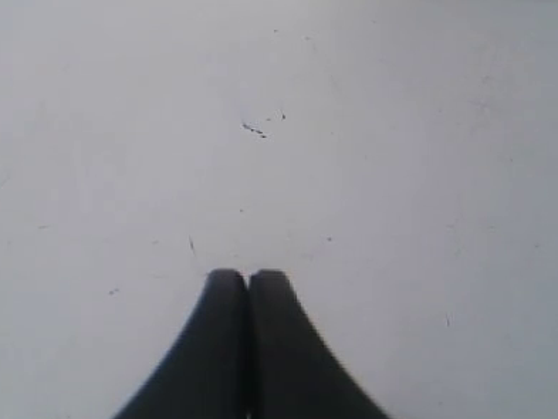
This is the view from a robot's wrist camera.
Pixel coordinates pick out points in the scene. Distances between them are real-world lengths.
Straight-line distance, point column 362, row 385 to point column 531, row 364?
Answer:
5.8cm
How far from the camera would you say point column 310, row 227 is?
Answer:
28.5cm
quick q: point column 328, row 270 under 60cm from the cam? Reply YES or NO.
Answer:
YES
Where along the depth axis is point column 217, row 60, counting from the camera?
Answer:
35.0cm
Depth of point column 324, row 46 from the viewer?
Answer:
35.8cm
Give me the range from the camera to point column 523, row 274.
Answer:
27.4cm
